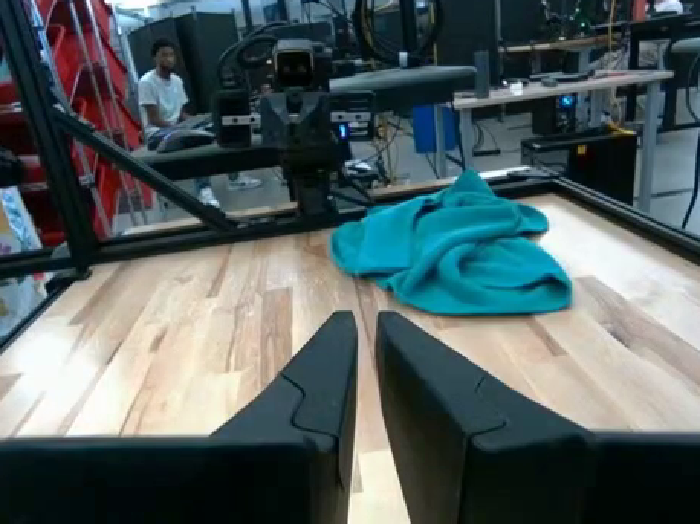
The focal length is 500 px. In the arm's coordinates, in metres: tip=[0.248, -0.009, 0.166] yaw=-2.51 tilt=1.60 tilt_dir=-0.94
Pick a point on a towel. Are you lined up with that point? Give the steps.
Towel: at (457, 249)
Spot straight below the gripper: below the picture
Gap right in the picture ~ 0.108 m
Gap up in the picture ~ 0.393 m
Picture right, in the arm's axes = (cos(yaw), sin(yaw)) = (cos(-2.51), sin(-2.51)) = (-0.807, -0.590)
Picture up, in the arm's axes = (-sin(yaw), cos(yaw)) = (0.590, -0.807)
Move = gap right * picture right + gap up * picture up = 0.108 * (-0.807, -0.590) + 0.393 * (0.590, -0.807) = (0.145, -0.381) m
Target = tip + move = (0.248, -0.009) + (0.145, -0.381) = (0.393, -0.390) m
Length of the move = sqrt(0.145**2 + (-0.381)**2) = 0.408 m
Lined up (within 0.02 m)? 0.408 >= 0.02, so no
